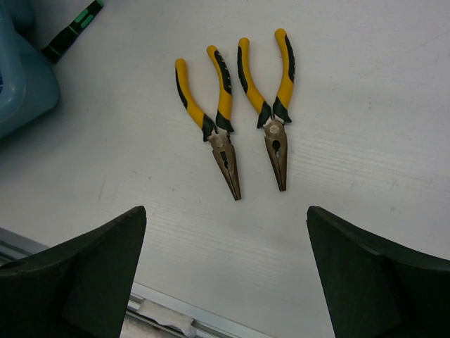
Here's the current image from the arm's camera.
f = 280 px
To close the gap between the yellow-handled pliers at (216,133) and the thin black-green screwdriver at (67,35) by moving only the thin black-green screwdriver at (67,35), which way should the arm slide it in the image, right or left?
Right.
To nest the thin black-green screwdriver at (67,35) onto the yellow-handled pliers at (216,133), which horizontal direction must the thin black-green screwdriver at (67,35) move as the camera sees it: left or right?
Right.
